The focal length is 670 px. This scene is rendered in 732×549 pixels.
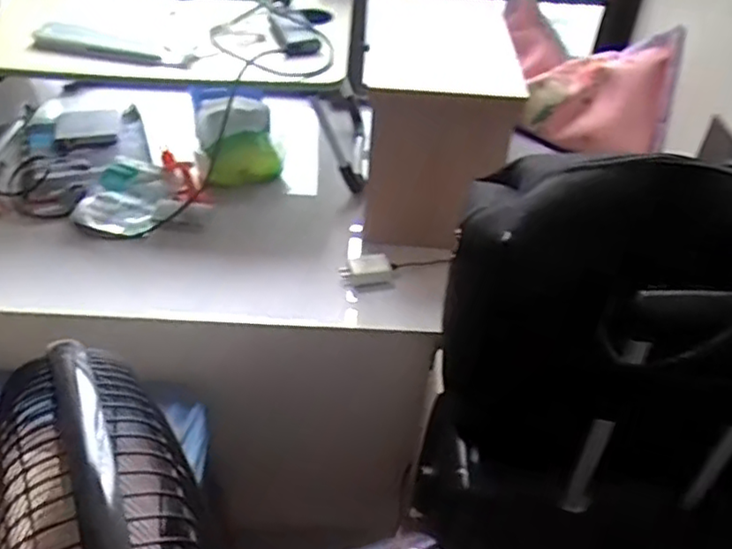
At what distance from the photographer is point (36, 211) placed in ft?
3.514

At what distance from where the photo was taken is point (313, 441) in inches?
41.32

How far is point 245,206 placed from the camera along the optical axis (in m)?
1.066

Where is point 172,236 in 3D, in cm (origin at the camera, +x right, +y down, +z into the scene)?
(-30.5, -5.9, 106.4)

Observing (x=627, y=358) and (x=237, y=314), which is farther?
(x=237, y=314)

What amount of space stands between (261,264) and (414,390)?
0.325 meters

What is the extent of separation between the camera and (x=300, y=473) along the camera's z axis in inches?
42.27

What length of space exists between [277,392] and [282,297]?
17.9 cm

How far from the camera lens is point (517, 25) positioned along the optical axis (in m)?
1.279

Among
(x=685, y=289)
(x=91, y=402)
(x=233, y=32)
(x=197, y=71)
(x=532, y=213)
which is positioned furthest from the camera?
(x=233, y=32)

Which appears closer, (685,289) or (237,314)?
(685,289)

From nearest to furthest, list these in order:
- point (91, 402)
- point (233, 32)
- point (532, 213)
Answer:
point (91, 402), point (532, 213), point (233, 32)

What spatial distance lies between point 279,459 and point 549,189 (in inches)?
25.22

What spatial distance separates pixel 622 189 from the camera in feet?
2.134

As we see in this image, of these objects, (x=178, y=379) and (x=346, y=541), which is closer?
(x=178, y=379)

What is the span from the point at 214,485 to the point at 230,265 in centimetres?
35.4

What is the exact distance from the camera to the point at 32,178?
1.136 m

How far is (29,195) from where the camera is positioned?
1.104 m

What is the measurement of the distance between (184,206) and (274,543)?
1.888 ft

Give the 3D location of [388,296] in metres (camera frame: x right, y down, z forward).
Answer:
(0.032, 0.032, 0.993)

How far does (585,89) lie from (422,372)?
59.5 centimetres

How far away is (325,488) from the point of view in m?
1.084

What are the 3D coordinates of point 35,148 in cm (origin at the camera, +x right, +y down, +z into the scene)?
(-58.7, -22.3, 119.7)
